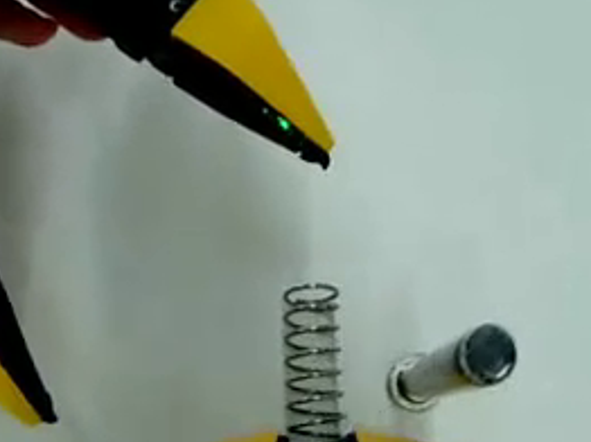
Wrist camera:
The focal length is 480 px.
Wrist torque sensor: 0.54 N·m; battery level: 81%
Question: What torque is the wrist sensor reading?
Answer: The wrist torque sensor is reading 0.54 N·m.

Question: Of the metal pin located at x=450, y=366 and the spot at x=445, y=280, which lies nearer to the camera?
Answer: the metal pin located at x=450, y=366

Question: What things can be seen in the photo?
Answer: There is a coiled spring, a metal pin with a flanged end, yellow and black gripper parts, and some fingertips, all against a pale surface.

Question: How far is the spring located at x=314, y=341 from where the picture was taken? Give it in millimeters. A rough figure will do.
Answer: 134 millimetres

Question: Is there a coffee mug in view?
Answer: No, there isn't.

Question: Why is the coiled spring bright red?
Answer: The coiled spring isn't red; it is a dark metallic grey.

Question: What's the range from the camera to the spot at x=210, y=416? Give it in millimeters. A rough figure will do.
Answer: 125 millimetres

